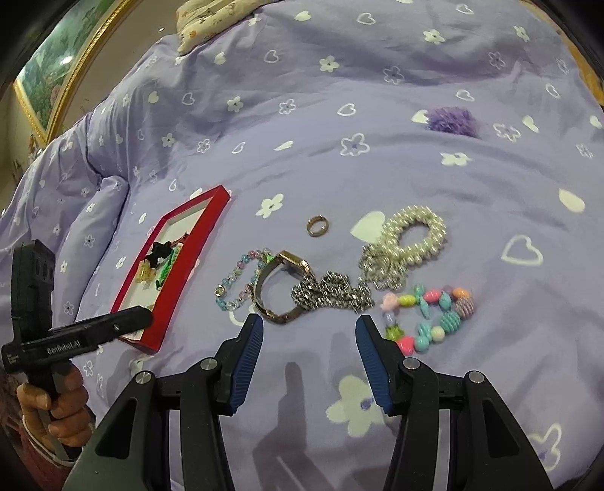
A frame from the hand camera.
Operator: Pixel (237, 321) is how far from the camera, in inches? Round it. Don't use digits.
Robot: eight inches
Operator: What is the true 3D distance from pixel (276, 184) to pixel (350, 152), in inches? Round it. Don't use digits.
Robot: five inches
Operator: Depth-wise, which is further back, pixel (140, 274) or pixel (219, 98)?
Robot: pixel (219, 98)
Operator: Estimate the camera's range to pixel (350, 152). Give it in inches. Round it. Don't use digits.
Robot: twelve inches
